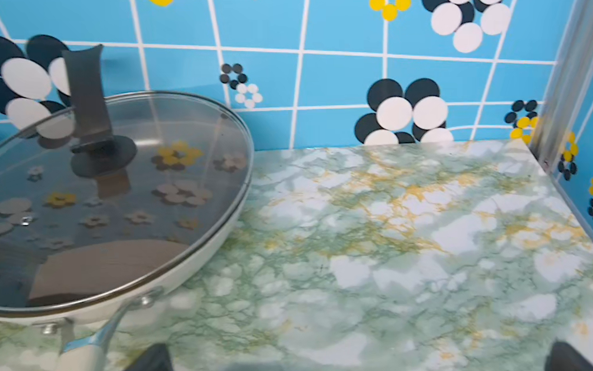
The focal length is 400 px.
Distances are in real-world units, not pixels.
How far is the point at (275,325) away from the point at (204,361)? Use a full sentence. The actual distance between the point at (275,325) and the point at (204,361) is close to 72 mm.
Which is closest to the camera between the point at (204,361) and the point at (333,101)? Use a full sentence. Of the point at (333,101) and the point at (204,361), the one nearer the lens is the point at (204,361).
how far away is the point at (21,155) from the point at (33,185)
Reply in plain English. Straight-line distance, the point at (33,185) to the point at (21,155): 44 mm.
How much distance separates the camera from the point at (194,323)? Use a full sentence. As far as I can tell, the point at (194,323) is 441 mm from the camera.
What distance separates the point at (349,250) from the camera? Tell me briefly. The point at (349,250) is at a depth of 489 mm.
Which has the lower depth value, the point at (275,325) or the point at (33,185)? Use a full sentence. Comparing how far the point at (275,325) and the point at (33,185) are from the camera, the nearer is the point at (275,325).
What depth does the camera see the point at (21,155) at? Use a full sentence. From the viewpoint of this photo, the point at (21,155) is 516 mm away.
